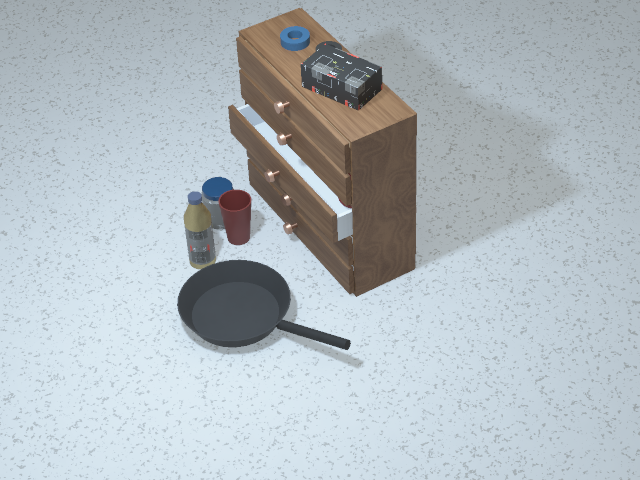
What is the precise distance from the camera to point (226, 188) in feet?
10.924

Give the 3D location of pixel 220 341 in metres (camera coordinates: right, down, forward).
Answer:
(-0.204, 0.208, 3.080)

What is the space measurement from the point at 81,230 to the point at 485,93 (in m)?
1.055

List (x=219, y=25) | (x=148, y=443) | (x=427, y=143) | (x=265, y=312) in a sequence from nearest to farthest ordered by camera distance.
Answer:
(x=148, y=443) → (x=265, y=312) → (x=427, y=143) → (x=219, y=25)

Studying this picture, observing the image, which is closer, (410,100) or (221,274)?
(221,274)

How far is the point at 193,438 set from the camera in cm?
294.6

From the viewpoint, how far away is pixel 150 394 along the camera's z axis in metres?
3.033

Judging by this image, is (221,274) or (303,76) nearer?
(303,76)

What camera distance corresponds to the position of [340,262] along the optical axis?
3.181 metres

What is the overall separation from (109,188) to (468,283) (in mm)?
882

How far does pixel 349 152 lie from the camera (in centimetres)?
294.3

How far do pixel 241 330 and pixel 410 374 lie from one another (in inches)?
14.67

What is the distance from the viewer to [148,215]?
3427 millimetres

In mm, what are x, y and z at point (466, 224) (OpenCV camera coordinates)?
(329, -35, 3365)

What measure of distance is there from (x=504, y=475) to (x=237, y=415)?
54.1 cm

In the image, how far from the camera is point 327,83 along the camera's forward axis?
2.995 metres

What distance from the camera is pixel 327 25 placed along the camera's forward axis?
394.2cm
